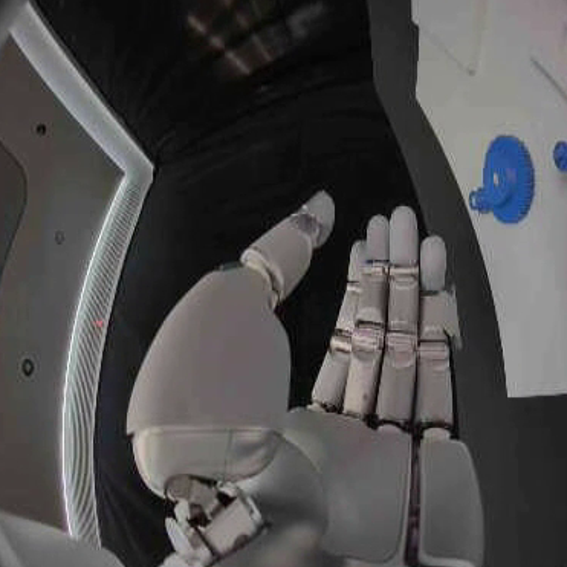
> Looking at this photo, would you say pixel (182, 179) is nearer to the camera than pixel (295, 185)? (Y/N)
N
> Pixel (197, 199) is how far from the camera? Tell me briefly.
The range from the camera to pixel (197, 199) is 1.148m.
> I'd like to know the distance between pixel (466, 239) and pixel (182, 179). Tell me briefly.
As the crow flies, pixel (466, 239) to pixel (182, 179) is 1.561m.
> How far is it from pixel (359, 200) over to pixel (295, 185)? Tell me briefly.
The actual distance between pixel (359, 200) and pixel (295, 185) is close to 0.291m.
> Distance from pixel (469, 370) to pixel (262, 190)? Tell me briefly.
distance from pixel (262, 190) to pixel (469, 370) is roughly 0.949m
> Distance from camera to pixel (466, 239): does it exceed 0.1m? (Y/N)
Y
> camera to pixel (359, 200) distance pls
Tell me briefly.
Along the camera's viewing axis, pixel (359, 200) is 0.749m out.
